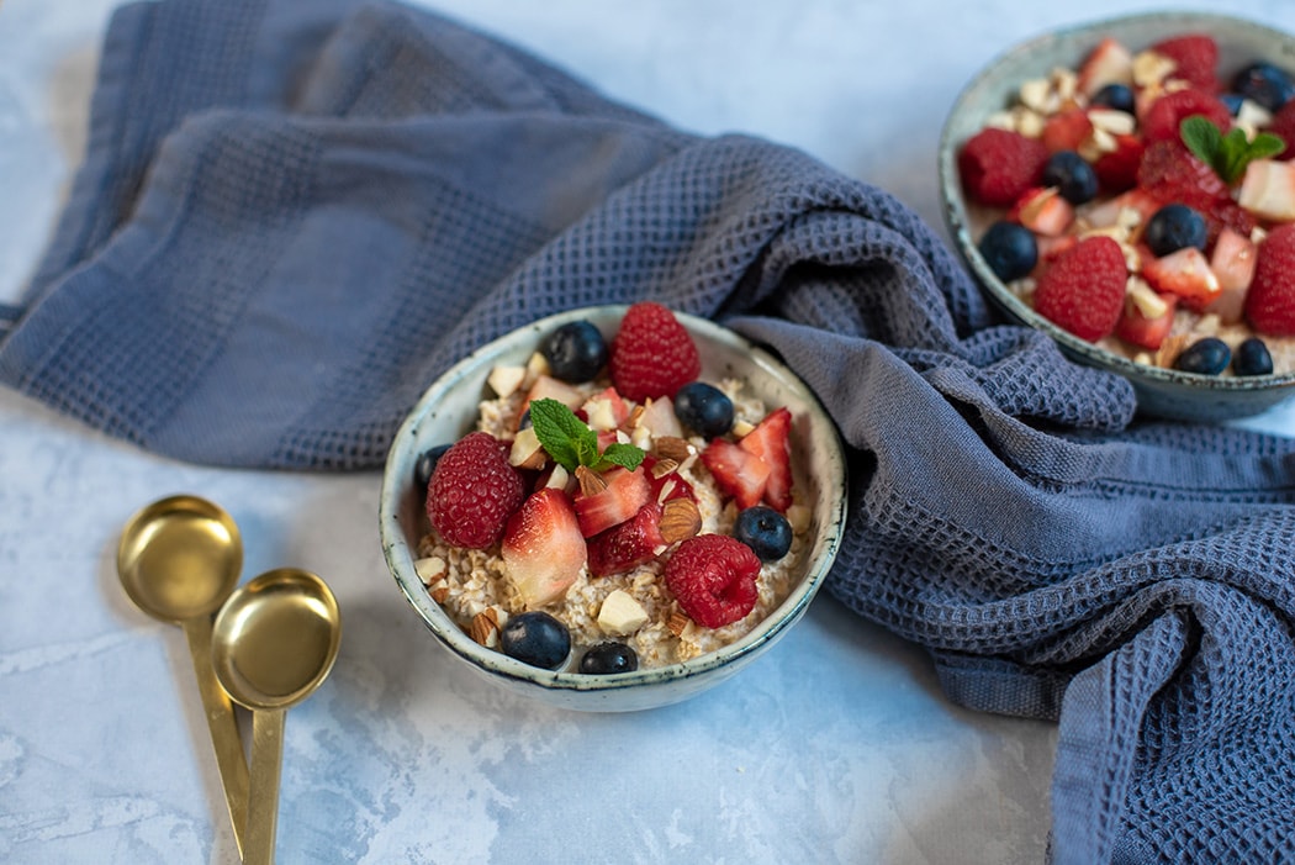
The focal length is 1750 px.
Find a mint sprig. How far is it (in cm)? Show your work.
Pixel: (576, 439)
Opposite edges: (532, 416), (633, 469)
Apparent span = √((633 - 532)² + (469 - 416)²) = 114 px
Physical span ≈ 2.8 cm
Depth = focal length × physical span / apparent span = 1750 × 2.8 / 114 = 43.0 cm
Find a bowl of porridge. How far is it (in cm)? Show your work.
Pixel: (613, 506)
Opposite edges: (384, 538), (842, 475)
Apparent span = √((842 - 384)² + (538 - 475)²) = 462 px
Physical span ≈ 11.5 cm
Depth = focal length × physical span / apparent span = 1750 × 11.5 / 462 = 43.6 cm
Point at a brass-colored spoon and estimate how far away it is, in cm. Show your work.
Pixel: (189, 595)
Opposite edges: (165, 499), (241, 850)
Apparent span = √((241 - 165)² + (850 - 499)²) = 359 px
Physical span ≈ 9.8 cm
Depth = focal length × physical span / apparent span = 1750 × 9.8 / 359 = 47.8 cm
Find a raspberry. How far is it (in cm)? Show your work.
Pixel: (474, 492)
Opposite edges: (461, 546), (487, 433)
Apparent span = √((487 - 461)² + (546 - 433)²) = 116 px
Physical span ≈ 2.8 cm
Depth = focal length × physical span / apparent span = 1750 × 2.8 / 116 = 42.2 cm
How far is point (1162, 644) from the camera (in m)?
0.417
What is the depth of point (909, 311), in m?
0.472
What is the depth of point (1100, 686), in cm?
41.6
